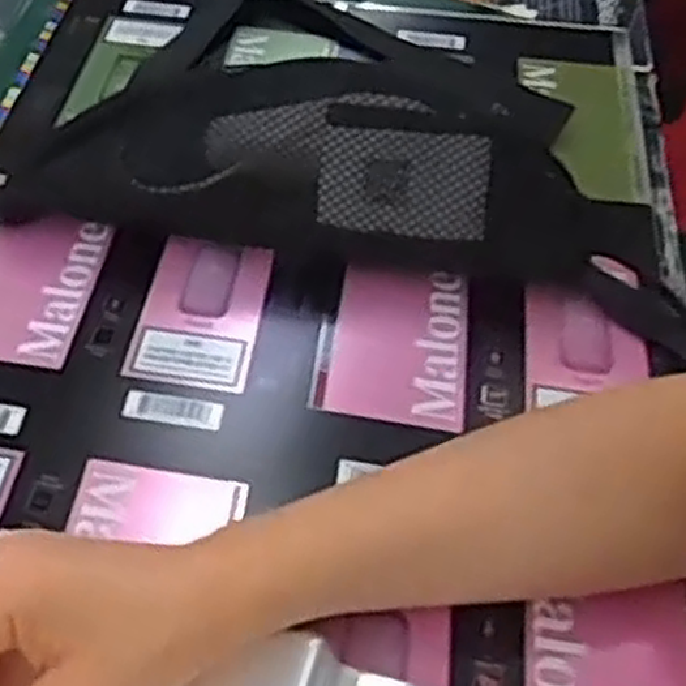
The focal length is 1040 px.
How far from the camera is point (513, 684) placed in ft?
1.33

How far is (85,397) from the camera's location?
1.509 ft

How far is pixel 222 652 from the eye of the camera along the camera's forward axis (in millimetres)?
358

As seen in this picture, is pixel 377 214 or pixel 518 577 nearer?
pixel 518 577

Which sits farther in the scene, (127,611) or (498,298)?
(498,298)

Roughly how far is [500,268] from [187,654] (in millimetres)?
244

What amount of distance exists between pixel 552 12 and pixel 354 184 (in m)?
0.27

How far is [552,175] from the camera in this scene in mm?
491

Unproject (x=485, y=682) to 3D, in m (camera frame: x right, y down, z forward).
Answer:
(0.050, 0.119, 0.404)

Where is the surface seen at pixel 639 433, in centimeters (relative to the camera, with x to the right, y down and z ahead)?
(11.0, 3.2, 40.6)

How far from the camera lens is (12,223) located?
51.8 cm

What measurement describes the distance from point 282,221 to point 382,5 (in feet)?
0.75

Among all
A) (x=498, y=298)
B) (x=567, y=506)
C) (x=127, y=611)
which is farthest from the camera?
(x=498, y=298)

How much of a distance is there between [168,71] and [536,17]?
0.25m

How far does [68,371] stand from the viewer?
1.539 feet

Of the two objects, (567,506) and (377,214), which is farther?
(377,214)

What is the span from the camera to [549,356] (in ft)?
1.62

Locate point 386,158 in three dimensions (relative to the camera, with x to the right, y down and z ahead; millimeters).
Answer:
(21, -88, 486)

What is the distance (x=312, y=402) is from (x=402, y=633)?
0.11 m

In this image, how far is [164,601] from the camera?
355 millimetres

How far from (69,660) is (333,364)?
185 millimetres

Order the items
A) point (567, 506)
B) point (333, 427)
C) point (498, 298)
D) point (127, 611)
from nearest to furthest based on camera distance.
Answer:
point (127, 611) < point (567, 506) < point (333, 427) < point (498, 298)

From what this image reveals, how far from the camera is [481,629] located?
41.6 cm
